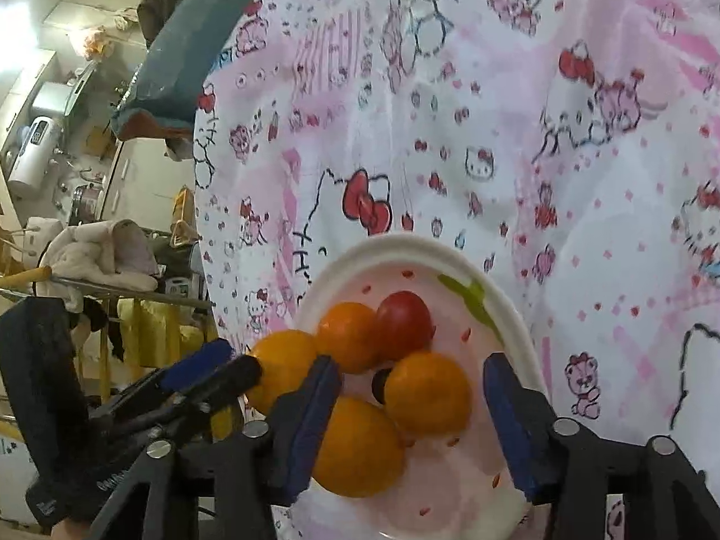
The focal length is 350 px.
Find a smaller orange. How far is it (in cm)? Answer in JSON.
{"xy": [428, 392], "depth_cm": 15.5}
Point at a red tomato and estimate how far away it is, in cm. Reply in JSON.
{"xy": [404, 323], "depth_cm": 18.0}
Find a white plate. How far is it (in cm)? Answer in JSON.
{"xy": [468, 523], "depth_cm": 14.1}
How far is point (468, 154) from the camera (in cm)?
17.3
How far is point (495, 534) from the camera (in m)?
0.120
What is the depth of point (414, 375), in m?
0.159
